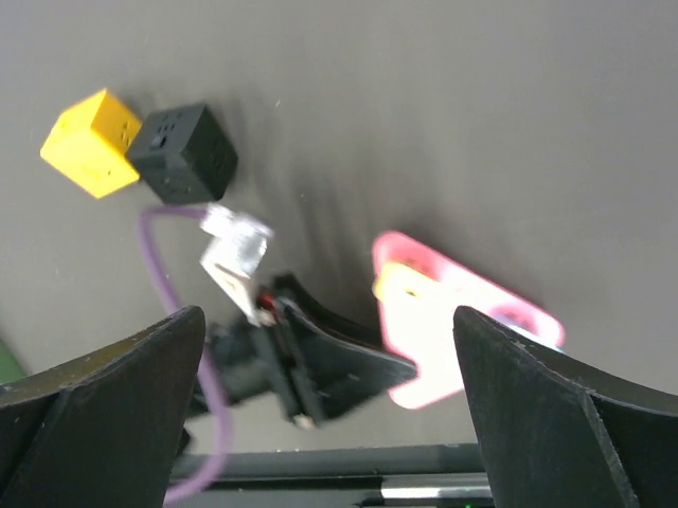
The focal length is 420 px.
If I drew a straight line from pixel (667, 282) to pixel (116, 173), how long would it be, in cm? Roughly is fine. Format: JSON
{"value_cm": 46}

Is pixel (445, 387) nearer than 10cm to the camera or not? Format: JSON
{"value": false}

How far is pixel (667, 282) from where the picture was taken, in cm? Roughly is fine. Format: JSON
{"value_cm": 31}

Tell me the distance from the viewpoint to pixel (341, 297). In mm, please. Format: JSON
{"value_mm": 375}

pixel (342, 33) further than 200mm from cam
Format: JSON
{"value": true}

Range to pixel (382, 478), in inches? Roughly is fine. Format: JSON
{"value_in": 16}

